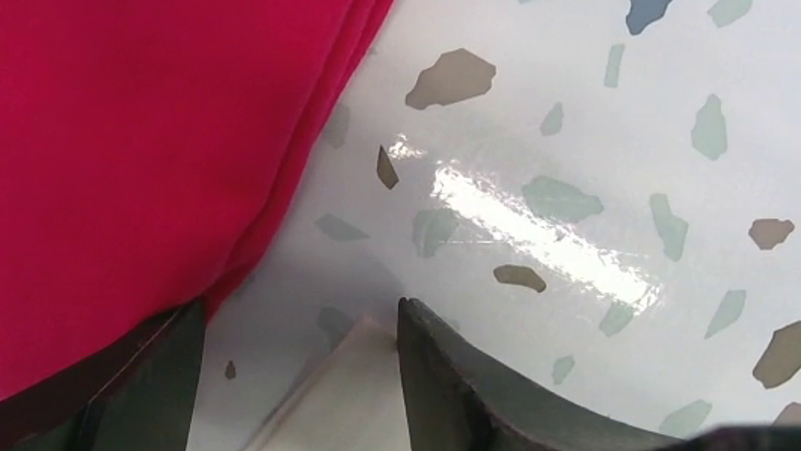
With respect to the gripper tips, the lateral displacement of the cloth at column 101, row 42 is 44 millimeters to the left.
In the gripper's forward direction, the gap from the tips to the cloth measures 39 millimeters.
